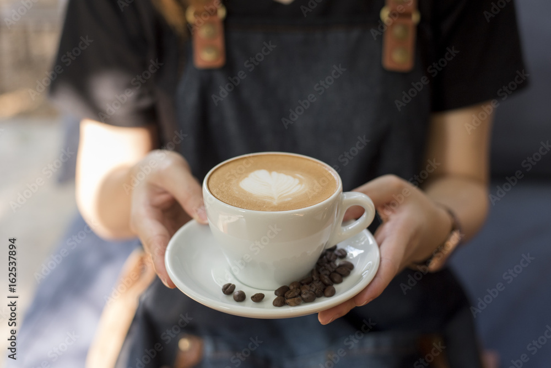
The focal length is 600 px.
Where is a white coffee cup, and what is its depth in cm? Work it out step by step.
Location: (282, 233)
Endpoints: (219, 243), (373, 217)
Span in the image = √((373 - 219)² + (243 - 217)²) = 156 px
Physical span ≈ 11.1 cm
Depth = focal length × physical span / span in the image = 600 × 11.1 / 156 = 42.7 cm
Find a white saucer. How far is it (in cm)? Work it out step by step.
Location: (214, 271)
Endpoints: (166, 268), (369, 280)
Span in the image = √((369 - 166)² + (280 - 268)²) = 203 px
Physical span ≈ 15.0 cm
Depth = focal length × physical span / span in the image = 600 × 15.0 / 203 = 44.3 cm
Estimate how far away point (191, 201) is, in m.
0.462
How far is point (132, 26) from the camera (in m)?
0.596
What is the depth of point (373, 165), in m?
0.614
